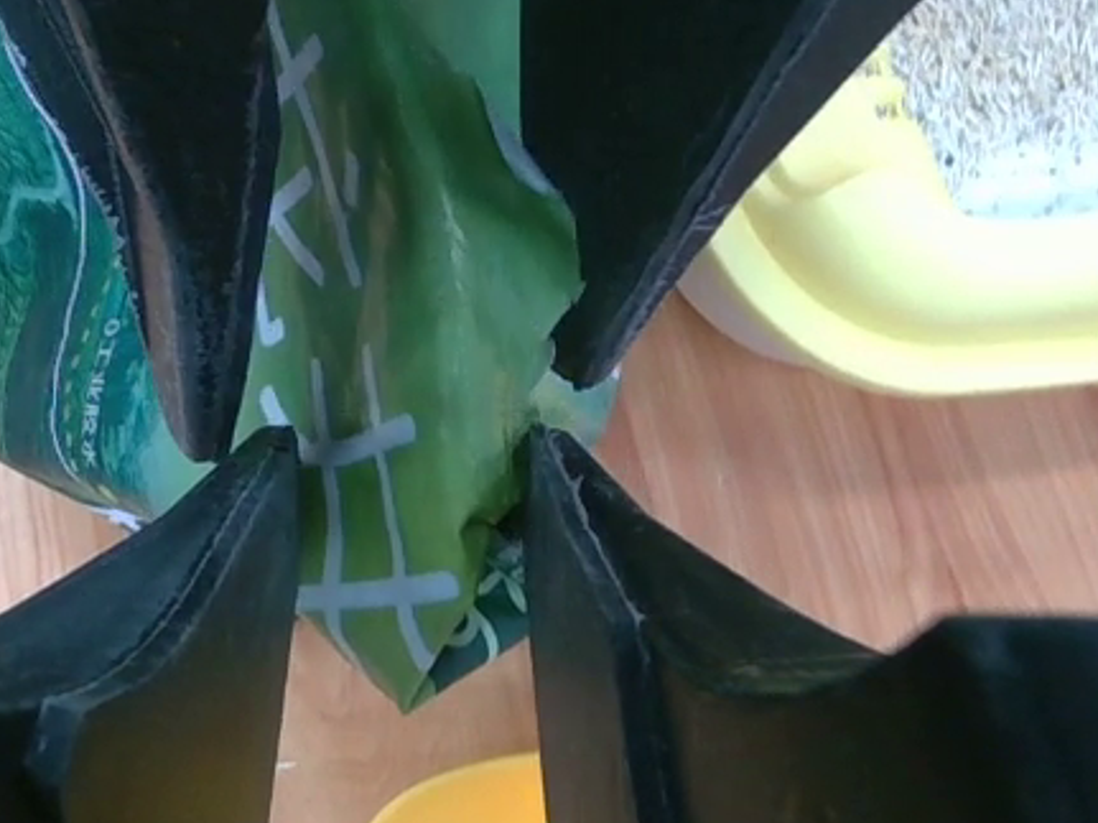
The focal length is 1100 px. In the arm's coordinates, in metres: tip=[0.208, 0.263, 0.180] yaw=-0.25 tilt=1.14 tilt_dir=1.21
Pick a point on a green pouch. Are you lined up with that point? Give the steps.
Green pouch: pixel (421, 230)
Spot straight below the gripper: (363, 457)
Error right in the picture ≈ 0.000 m
Error up in the picture ≈ 0.021 m
Picture right, in the arm's axes = (cos(yaw), sin(yaw)) = (cos(-0.25), sin(-0.25)) = (0.969, -0.247)
Picture up, in the arm's axes = (-sin(yaw), cos(yaw)) = (0.247, 0.969)
Move = error right × picture right + error up × picture up = 0.000 × (0.969, -0.247) + 0.021 × (0.247, 0.969) = (0.005, 0.020) m
Target = tip + move = (0.208, 0.263) + (0.005, 0.020) = (0.213, 0.283) m
Length of the move = √(0.005² + 0.020²) = 0.021 m
Lined up (within 0.02 m)? 0.021 ≥ 0.02, so no
